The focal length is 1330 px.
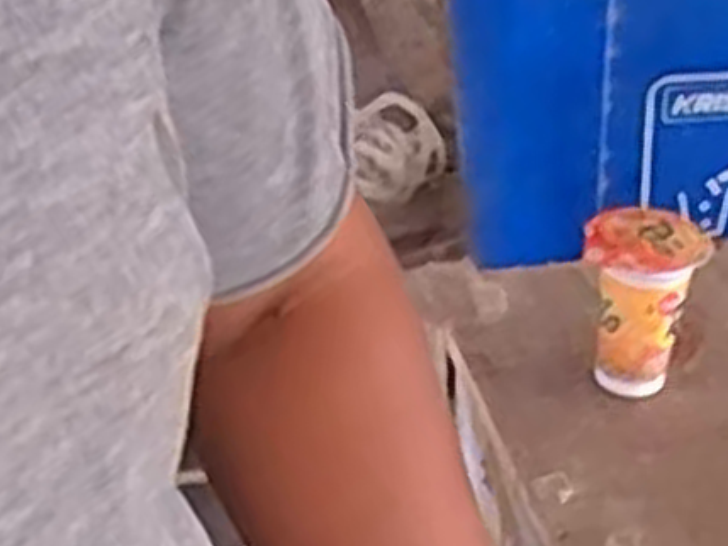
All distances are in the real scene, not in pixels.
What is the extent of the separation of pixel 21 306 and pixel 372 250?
20.1 cm

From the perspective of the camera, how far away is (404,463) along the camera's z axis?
41.5 centimetres

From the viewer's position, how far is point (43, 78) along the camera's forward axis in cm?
23.8

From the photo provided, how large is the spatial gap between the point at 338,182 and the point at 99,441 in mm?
168

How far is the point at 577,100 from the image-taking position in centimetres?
132.6

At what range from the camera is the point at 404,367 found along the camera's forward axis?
1.375ft

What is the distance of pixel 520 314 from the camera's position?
837 mm

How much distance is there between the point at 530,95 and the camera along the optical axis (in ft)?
4.41

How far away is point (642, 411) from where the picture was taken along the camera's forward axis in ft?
2.45

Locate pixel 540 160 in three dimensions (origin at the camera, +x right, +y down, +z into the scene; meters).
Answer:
(0.181, -0.115, 1.360)

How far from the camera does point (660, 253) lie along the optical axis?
722 millimetres

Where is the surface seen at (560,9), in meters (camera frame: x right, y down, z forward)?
(0.192, -0.254, 1.298)

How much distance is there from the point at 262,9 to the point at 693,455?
0.44 m

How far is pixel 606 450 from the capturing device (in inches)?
28.62

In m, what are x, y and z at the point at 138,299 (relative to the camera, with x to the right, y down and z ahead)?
(-0.040, 0.005, 0.256)
